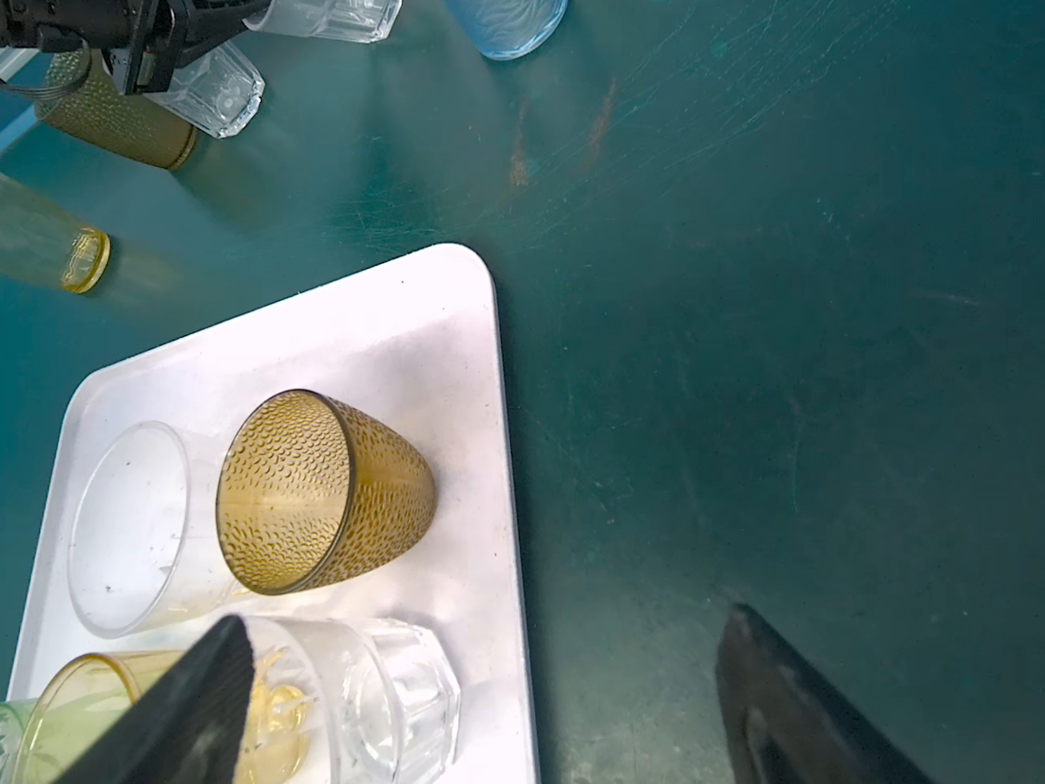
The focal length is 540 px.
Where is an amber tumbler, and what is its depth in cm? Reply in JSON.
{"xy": [326, 489], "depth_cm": 27.5}
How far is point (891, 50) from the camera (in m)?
0.230
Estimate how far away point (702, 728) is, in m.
0.194
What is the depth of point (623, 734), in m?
0.205
